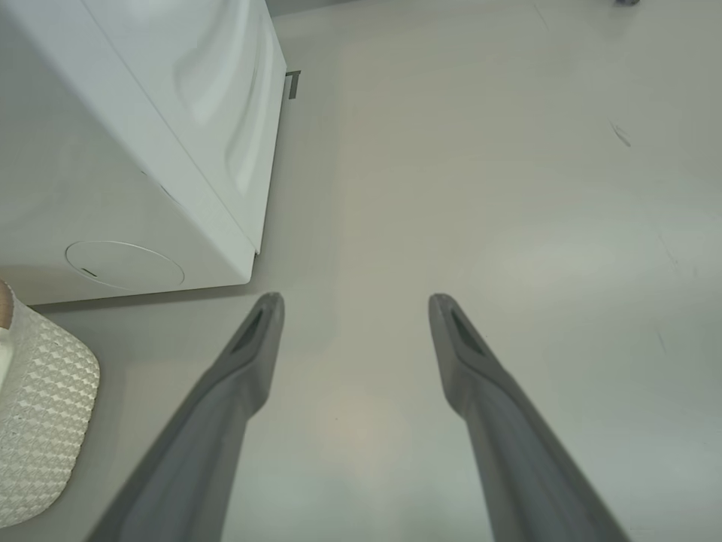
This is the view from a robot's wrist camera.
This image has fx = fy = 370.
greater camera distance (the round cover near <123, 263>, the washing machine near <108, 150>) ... round cover
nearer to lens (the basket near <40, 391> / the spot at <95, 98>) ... spot at <95, 98>
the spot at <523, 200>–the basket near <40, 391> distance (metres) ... 0.55
